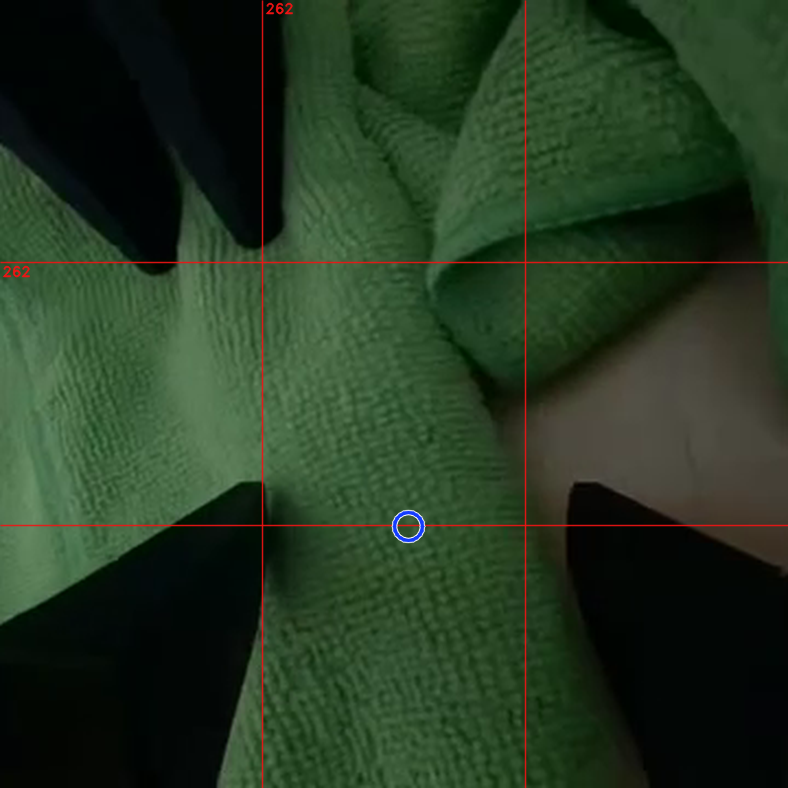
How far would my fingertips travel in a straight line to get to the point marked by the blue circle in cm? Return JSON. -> {"result_cm": 1.3}
